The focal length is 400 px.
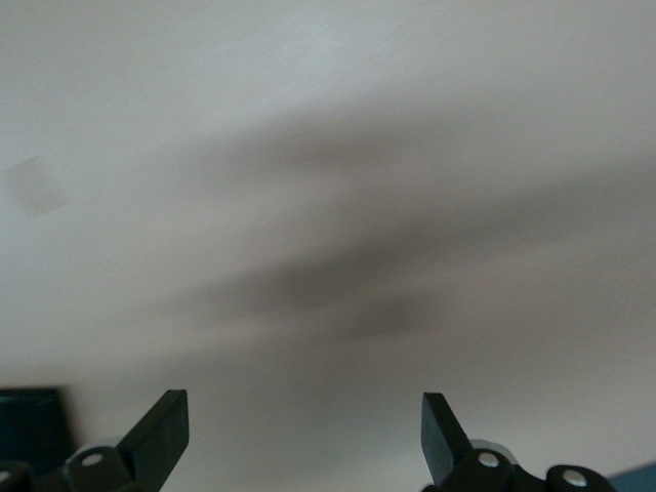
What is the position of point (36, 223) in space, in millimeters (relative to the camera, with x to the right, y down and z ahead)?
(-177, -16, 237)

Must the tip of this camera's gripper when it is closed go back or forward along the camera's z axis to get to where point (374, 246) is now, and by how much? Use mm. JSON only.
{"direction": "forward", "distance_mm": 81}

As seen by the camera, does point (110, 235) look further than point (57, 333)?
No

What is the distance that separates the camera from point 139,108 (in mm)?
215

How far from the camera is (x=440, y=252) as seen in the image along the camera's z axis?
24.8cm

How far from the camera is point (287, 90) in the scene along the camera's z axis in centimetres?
21.3

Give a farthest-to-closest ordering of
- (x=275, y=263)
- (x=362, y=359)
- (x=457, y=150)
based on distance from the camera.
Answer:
(x=362, y=359) > (x=275, y=263) > (x=457, y=150)

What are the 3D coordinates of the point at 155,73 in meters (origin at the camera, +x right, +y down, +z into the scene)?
(-0.093, -0.094, 0.209)

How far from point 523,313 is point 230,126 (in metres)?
0.219

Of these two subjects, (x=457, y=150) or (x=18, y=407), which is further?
(x=18, y=407)

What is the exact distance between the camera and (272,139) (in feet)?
0.730

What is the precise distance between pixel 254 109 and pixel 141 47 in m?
0.064

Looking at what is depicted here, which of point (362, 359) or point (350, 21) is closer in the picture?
point (350, 21)

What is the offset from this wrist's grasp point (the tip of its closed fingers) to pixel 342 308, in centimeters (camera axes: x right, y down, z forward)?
(1.8, -2.5, 9.6)

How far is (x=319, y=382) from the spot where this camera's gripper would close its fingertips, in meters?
0.120

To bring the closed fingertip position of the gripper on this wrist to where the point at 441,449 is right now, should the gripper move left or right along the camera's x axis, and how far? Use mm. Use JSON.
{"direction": "right", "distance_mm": 44}

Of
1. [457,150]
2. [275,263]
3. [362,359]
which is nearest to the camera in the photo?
[457,150]

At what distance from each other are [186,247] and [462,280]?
6.90 inches

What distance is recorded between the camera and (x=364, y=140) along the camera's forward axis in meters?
0.223

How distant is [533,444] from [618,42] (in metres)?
0.277

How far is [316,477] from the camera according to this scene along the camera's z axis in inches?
12.26

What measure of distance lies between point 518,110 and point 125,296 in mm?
262

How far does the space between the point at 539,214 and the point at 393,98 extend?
114mm

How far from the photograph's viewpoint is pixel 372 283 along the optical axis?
0.254 metres

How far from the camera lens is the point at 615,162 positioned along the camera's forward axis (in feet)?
0.753

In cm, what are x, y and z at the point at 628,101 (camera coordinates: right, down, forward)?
(16.5, -8.2, 21.8)

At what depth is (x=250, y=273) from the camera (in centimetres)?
25.0
